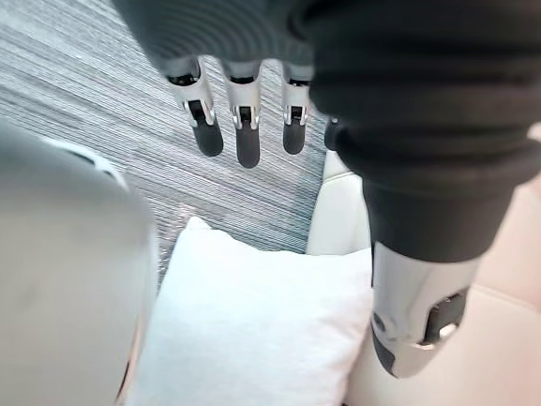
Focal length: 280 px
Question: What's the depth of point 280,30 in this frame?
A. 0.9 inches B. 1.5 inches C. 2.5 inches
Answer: C. 2.5 inches

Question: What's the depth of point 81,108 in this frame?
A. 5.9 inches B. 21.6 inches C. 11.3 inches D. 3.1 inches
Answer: B. 21.6 inches

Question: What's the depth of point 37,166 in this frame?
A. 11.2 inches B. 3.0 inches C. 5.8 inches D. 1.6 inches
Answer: B. 3.0 inches

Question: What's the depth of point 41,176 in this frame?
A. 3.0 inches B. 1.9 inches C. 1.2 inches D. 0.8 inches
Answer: A. 3.0 inches

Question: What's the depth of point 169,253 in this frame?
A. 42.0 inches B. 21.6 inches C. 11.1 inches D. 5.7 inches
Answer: B. 21.6 inches

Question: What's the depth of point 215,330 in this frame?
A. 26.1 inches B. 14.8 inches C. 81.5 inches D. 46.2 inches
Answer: B. 14.8 inches

